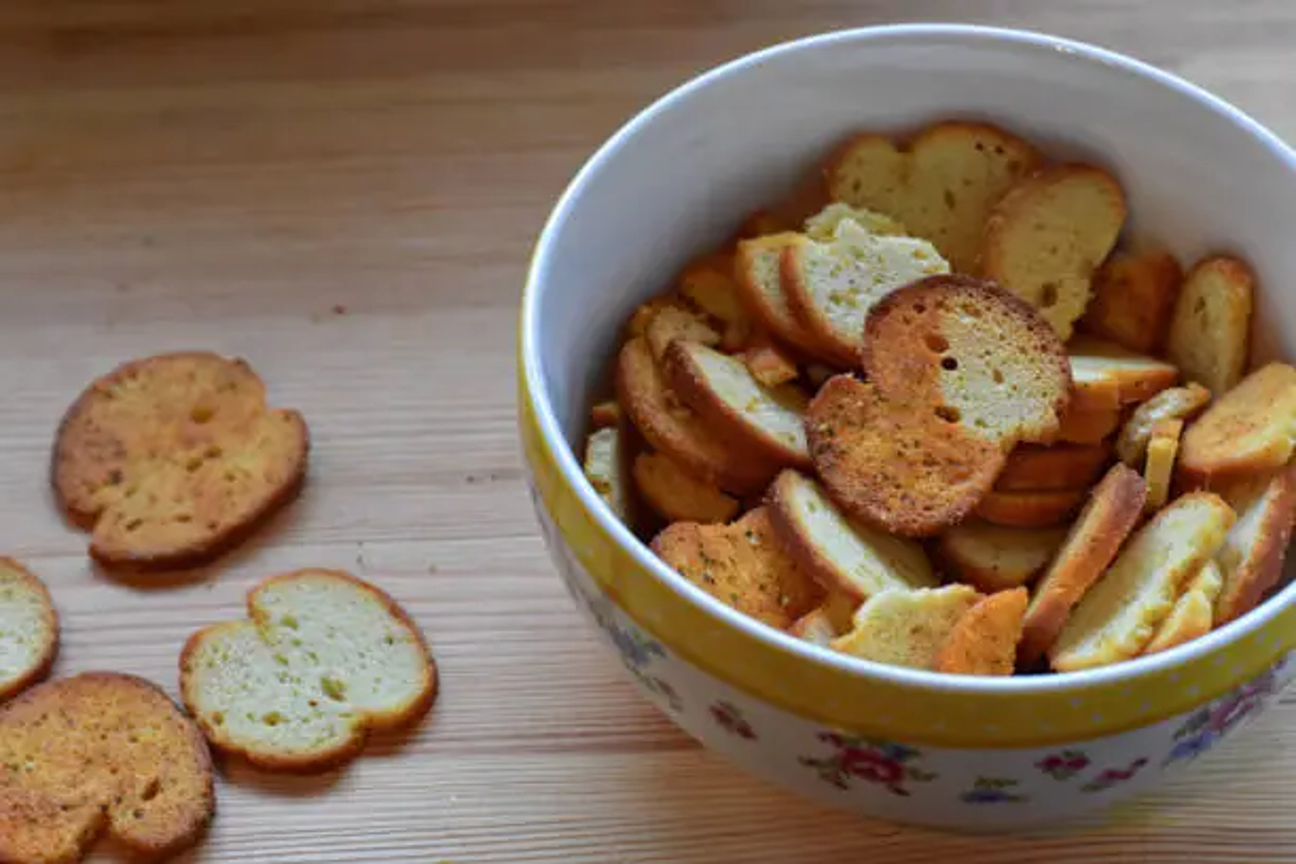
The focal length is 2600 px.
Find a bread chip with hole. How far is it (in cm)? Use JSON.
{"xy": [176, 460], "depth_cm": 45.5}
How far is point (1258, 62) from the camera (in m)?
0.515
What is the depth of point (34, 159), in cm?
50.3
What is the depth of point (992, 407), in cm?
38.9
